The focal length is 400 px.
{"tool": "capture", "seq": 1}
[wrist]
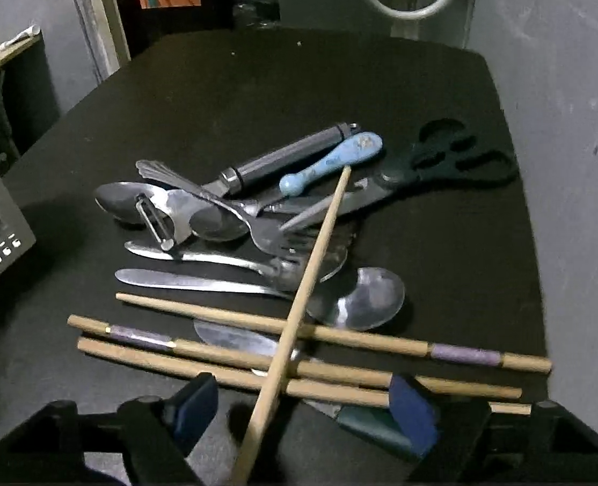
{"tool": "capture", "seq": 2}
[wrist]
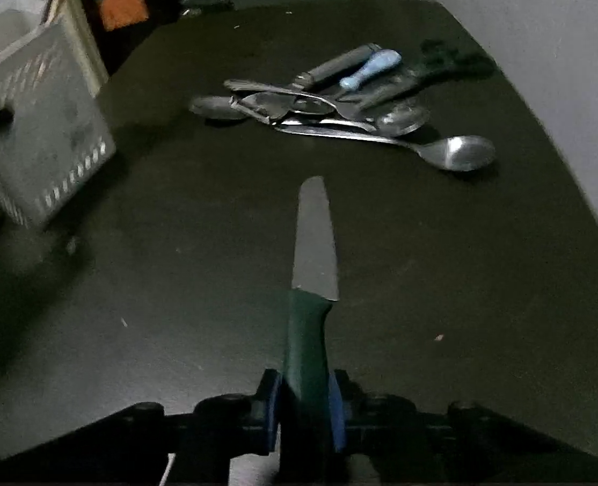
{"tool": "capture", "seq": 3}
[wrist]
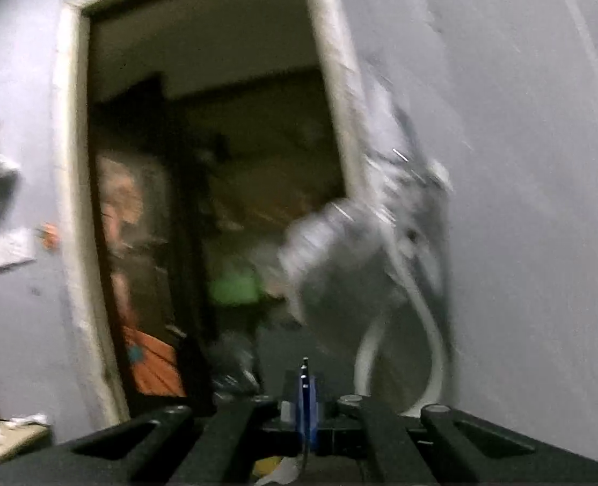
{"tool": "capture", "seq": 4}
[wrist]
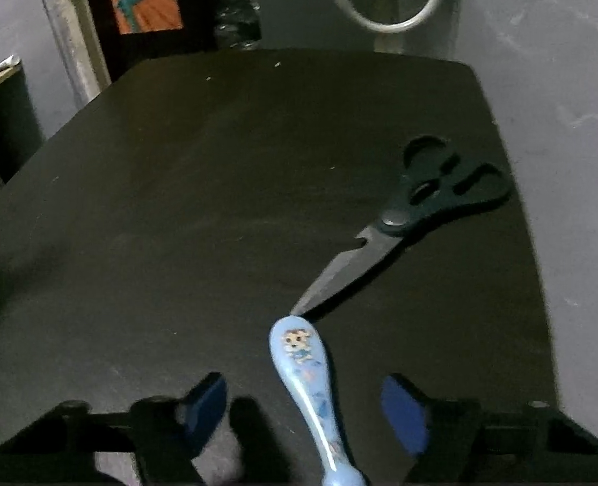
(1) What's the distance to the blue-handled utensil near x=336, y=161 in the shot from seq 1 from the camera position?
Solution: 281 mm
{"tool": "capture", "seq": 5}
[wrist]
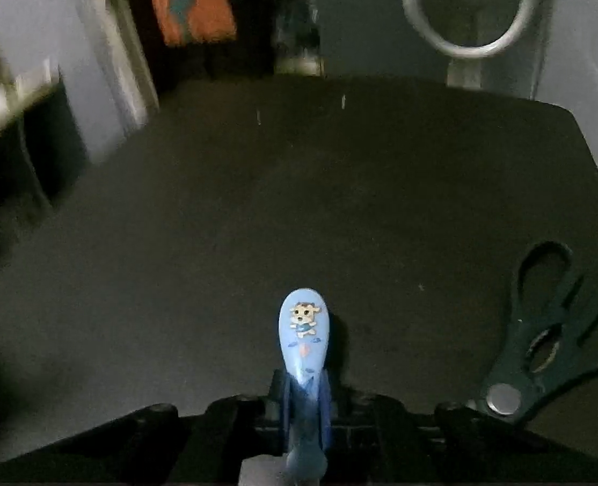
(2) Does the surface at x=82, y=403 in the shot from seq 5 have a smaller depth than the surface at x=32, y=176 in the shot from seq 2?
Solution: Yes
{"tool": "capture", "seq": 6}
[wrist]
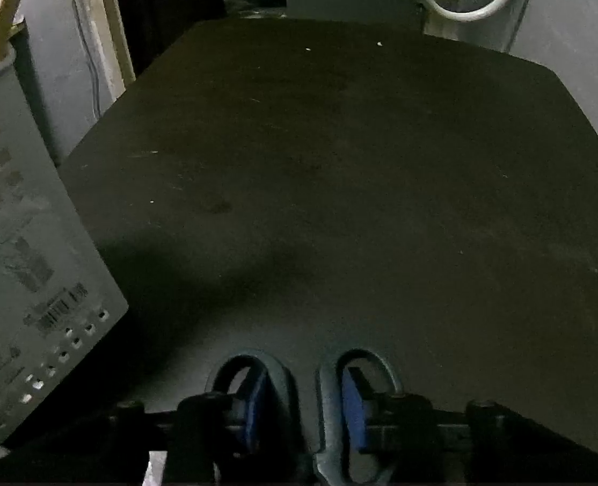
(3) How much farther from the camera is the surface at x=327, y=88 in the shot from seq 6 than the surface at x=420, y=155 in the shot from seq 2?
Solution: 99 mm
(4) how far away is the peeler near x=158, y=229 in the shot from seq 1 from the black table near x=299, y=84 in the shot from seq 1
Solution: 229 mm
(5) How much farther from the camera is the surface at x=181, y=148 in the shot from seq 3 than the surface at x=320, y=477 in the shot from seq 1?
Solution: 1860 mm
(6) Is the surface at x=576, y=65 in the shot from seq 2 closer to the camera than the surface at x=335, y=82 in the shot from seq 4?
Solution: Yes
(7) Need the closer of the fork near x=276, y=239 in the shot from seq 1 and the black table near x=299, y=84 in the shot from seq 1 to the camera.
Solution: The fork
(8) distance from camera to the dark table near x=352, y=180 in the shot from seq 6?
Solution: 269 mm
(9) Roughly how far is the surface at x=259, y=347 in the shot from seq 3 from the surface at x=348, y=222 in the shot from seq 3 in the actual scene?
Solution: 736 mm
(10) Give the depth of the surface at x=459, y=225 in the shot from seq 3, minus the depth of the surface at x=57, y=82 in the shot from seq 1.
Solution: -364 mm
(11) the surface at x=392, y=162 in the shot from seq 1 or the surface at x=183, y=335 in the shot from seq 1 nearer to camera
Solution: The surface at x=183, y=335 in the shot from seq 1
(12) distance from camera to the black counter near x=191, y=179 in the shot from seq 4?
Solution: 301 mm
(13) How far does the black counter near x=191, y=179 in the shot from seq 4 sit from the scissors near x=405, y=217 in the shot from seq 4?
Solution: 165 mm
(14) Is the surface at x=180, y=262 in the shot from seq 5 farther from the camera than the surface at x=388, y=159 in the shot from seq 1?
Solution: No
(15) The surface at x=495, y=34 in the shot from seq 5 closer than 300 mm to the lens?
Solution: No
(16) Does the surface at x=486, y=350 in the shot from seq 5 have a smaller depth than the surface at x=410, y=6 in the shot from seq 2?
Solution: Yes
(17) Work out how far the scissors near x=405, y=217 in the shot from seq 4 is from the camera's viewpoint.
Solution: 236 mm
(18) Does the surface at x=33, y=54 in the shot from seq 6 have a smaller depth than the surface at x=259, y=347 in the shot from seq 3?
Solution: Yes
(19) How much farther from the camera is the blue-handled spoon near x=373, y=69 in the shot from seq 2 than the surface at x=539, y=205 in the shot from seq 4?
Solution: 116 mm
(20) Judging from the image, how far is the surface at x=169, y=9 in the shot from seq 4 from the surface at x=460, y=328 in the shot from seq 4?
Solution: 1792 mm
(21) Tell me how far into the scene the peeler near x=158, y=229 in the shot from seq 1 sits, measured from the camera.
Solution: 250 mm
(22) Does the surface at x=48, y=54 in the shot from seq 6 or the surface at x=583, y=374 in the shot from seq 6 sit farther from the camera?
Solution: The surface at x=48, y=54 in the shot from seq 6
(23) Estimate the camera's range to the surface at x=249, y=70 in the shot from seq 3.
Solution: 2106 mm
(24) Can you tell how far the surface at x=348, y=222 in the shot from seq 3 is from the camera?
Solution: 689 mm
